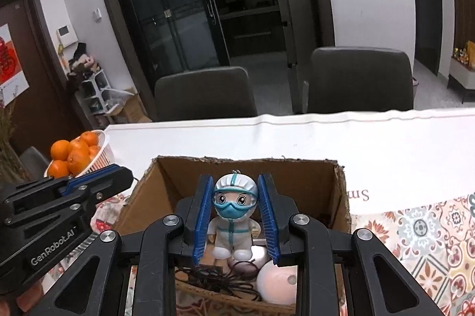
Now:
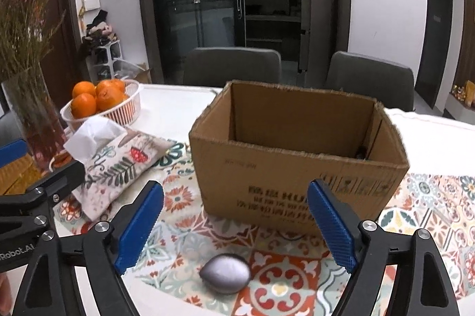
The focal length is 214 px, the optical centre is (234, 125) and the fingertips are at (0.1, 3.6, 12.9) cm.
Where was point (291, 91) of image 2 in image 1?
[220, 164]
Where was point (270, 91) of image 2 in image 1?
[198, 165]
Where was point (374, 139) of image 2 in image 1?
[337, 208]
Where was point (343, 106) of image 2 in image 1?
[291, 171]
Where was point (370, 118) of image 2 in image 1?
[333, 181]
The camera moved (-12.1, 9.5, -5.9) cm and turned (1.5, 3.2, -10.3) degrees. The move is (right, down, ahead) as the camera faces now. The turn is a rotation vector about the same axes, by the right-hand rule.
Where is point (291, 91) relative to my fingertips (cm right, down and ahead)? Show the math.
Same point in image 1: (220, 164)
Lens distortion: small
Corrected for the turn = (220, 164) rotated by (-1.5, -3.2, 10.3) degrees = (201, 166)
Parallax in x = 201 - 291 = -90 px
Pixels from centre = 201 - 234 = -33 px
Depth = (focal length * move right - pixels from centre * move ahead) / parallax = (214 * (-12.1) - (-33) * (-5.9)) / (-90) = (-2589.4 - 194.7) / (-90) = -2784.1 / (-90) = 30.9 cm
Right of the camera ~ 8.5 cm
Down from the camera ~ -5.0 cm
Offset = (right, down, depth) - fingertips = (8.5, -5.0, 30.9) - (0.1, 3.6, 12.9) = (8.4, -8.6, 18.0) cm
Between the fingers? no
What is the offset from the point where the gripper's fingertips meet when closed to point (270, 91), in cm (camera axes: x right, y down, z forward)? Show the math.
Same point in image 1: (198, 165)
Lens distortion: small
Corrected for the turn = (198, 165) rotated by (-1.5, -3.2, 10.3) degrees = (178, 163)
Parallax in x = 178 - 270 = -92 px
Pixels from centre = 178 - 234 = -56 px
Depth = (focal length * move right - pixels from centre * move ahead) / parallax = (214 * (-12.1) - (-56) * (-5.9)) / (-92) = (-2589.4 - 330.4) / (-92) = -2919.8 / (-92) = 31.7 cm
Right of the camera = (x - centre x) * depth / focal length = (270 - 234) * 31.7 / 214 = 5.3 cm
Down from the camera = (y - centre y) * depth / focal length = (91 - 125) * 31.7 / 214 = -5.0 cm
Offset = (right, down, depth) - fingertips = (5.3, -5.0, 31.7) - (0.1, 3.6, 12.9) = (5.2, -8.6, 18.8) cm
Between the fingers? no
